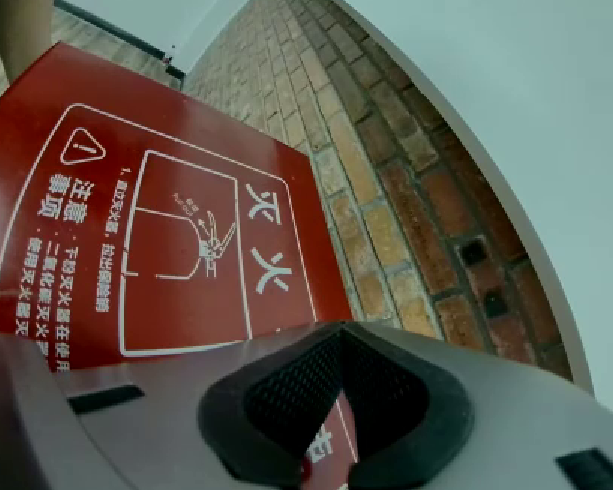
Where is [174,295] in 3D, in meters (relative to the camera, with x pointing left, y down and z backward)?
(0.048, 0.019, -0.080)

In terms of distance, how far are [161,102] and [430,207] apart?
0.348m

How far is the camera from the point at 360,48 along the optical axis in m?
0.434

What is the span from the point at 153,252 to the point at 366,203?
0.362 meters

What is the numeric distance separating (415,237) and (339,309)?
0.811ft

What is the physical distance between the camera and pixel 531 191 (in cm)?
12.8

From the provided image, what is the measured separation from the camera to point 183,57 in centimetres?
169.0

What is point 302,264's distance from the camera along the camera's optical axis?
0.424 feet

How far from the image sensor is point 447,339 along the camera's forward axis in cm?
28.4

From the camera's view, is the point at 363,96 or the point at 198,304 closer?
the point at 198,304

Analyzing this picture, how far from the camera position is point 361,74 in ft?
1.395

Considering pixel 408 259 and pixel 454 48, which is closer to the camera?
pixel 454 48

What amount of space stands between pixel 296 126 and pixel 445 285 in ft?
1.672

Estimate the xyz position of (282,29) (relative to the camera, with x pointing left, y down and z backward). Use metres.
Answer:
(0.140, -0.903, -0.717)

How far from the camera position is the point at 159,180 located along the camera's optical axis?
3.55 inches

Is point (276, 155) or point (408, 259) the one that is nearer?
point (276, 155)

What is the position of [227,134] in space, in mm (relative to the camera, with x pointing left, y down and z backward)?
(51, -67, -129)

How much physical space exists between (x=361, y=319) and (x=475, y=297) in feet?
0.613

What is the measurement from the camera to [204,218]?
0.100 metres

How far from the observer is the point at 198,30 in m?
1.464

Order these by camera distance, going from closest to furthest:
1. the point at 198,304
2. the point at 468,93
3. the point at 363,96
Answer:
the point at 198,304 → the point at 468,93 → the point at 363,96

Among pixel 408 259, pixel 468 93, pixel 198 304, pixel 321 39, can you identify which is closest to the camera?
pixel 198 304

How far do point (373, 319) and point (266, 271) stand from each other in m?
0.307
